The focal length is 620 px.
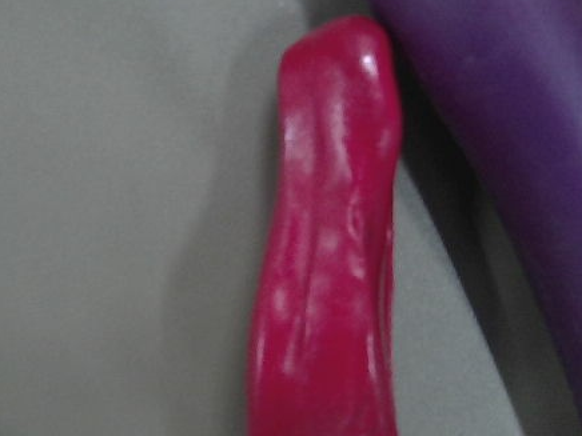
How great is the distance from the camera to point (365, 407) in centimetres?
13.4

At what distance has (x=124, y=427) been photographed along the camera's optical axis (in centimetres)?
16.2

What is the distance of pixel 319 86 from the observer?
0.135 m

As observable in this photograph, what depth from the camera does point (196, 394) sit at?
6.48 inches

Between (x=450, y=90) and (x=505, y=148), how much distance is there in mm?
18

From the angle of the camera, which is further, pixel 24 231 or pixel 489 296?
pixel 489 296

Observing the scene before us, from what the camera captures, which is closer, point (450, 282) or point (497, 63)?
point (497, 63)

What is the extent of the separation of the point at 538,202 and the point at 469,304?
0.144 ft

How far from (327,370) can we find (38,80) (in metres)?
0.097

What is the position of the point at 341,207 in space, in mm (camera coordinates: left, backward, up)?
(-11, -134, 2)

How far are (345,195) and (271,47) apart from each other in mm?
48

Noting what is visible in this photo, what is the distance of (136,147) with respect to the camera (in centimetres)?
15.5

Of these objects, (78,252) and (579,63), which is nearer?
(579,63)

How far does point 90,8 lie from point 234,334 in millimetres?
89

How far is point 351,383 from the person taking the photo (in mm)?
134

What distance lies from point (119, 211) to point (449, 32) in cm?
8.8

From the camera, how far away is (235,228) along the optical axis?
0.532 ft

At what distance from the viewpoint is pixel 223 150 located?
15.9cm

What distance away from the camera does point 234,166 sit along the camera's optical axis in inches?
6.30

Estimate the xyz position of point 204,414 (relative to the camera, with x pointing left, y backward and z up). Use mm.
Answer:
(23, -166, -53)

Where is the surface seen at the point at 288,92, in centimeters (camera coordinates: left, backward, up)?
(0.0, -13.8, 2.8)
